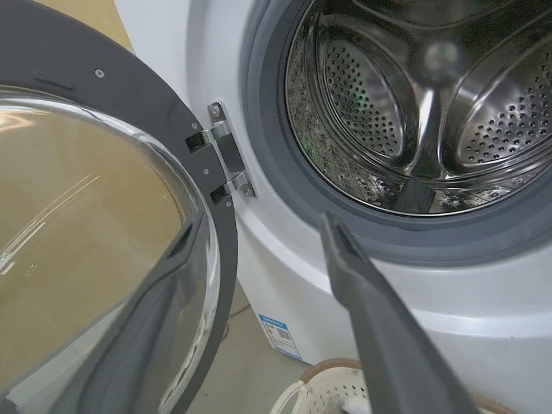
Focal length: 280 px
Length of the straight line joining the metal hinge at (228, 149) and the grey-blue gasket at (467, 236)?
11.5 in

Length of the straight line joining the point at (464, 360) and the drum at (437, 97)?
18.2 in

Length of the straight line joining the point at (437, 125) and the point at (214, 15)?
19.2 in

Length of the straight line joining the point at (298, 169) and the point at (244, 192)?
3.4 in

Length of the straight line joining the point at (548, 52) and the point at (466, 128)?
6.4 in

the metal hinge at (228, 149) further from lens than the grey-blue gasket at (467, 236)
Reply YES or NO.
YES

